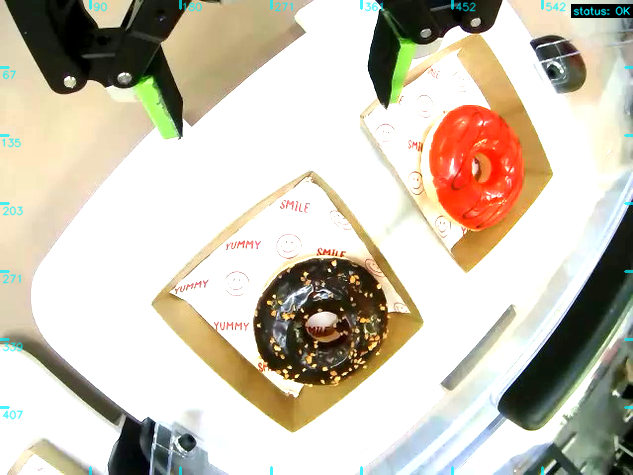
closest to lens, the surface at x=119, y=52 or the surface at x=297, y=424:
surface at x=119, y=52
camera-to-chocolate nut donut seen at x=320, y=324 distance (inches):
9.4
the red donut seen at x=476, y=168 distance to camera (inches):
9.8
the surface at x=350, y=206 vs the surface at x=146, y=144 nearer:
surface at x=146, y=144
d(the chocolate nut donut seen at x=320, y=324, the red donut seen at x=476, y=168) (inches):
6.3
